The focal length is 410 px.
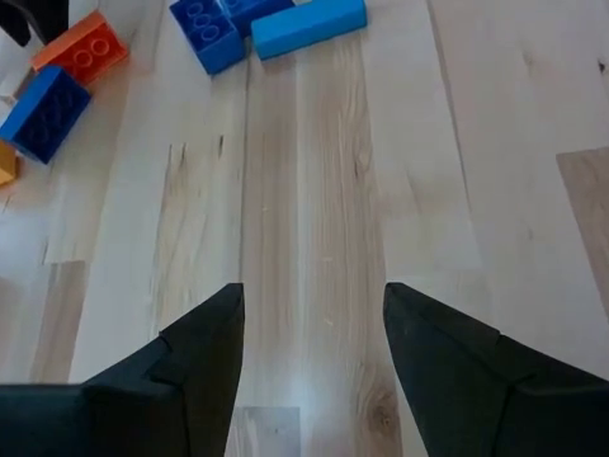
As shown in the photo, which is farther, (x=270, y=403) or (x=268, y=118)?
(x=268, y=118)

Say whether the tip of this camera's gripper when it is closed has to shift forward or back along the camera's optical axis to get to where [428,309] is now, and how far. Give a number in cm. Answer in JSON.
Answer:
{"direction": "back", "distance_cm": 2.0}

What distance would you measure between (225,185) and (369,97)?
0.102m

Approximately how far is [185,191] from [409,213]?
5.26 inches

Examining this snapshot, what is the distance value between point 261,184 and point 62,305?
0.461ft

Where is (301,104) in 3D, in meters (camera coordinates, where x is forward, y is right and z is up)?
(0.260, -0.003, 0.078)

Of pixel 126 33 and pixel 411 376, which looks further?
pixel 126 33

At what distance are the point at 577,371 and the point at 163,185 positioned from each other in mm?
239

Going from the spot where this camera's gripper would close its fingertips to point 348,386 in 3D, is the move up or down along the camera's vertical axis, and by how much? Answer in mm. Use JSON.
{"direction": "down", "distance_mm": 51}

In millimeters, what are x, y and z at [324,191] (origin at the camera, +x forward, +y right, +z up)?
(231, 10, 21)

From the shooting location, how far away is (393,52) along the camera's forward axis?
0.262m

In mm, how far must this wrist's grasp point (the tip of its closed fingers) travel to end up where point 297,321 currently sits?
97

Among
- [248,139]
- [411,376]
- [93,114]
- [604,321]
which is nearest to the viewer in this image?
[411,376]

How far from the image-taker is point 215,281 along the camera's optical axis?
8.74 inches

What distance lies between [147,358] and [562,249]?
19.1 cm

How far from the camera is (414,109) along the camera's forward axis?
241 mm

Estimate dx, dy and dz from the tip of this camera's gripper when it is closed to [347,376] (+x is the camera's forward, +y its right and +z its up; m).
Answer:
(0.078, 0.017, -0.047)

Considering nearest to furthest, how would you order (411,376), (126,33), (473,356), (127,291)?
(473,356)
(411,376)
(127,291)
(126,33)

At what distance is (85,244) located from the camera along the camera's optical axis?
0.826ft

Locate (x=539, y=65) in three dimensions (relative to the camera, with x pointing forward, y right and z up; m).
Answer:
(0.235, 0.129, 0.090)

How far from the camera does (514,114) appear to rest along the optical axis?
226 mm

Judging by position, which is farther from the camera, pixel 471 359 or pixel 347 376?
pixel 347 376

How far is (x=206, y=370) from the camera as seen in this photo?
68 millimetres

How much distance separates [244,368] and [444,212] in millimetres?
126

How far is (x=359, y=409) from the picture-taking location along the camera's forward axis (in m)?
0.181

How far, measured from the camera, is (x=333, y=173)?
0.235m

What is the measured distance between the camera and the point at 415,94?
0.245 metres
